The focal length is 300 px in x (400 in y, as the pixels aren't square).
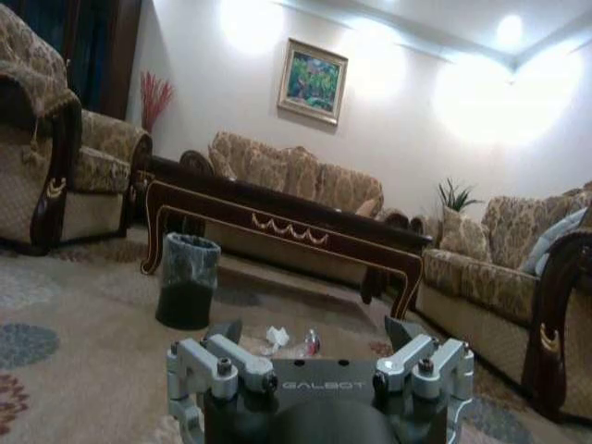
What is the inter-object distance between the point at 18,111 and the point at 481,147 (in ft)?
14.524

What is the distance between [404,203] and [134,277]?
124.49 inches

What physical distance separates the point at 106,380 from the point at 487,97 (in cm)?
452.2

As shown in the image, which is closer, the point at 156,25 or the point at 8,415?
the point at 8,415

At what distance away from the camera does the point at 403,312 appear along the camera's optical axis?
1787mm

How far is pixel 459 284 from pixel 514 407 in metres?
0.747

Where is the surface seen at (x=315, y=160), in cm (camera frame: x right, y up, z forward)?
(20.7, 58.6, 353.6)

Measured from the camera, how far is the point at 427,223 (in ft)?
8.563

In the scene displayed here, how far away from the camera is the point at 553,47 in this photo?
3277 millimetres

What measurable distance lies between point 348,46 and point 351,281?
2.266 m

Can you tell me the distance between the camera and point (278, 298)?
6.468 feet

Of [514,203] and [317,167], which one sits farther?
[317,167]

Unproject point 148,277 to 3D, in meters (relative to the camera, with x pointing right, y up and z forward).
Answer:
(-0.835, -0.216, 1.652)

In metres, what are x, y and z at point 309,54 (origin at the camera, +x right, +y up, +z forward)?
(0.137, 1.608, 3.699)

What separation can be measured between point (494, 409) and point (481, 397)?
0.224 ft

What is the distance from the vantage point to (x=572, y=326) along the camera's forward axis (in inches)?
49.97

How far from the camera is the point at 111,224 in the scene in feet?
6.955

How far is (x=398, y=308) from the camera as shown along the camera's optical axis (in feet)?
5.873

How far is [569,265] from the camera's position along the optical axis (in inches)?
50.76

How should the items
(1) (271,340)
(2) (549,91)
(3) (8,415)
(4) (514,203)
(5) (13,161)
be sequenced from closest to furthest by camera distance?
1. (3) (8,415)
2. (1) (271,340)
3. (5) (13,161)
4. (4) (514,203)
5. (2) (549,91)

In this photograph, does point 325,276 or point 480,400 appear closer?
point 480,400

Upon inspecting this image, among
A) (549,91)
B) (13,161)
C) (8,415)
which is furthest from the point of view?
(549,91)

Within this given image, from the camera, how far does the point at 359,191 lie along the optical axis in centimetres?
346.5
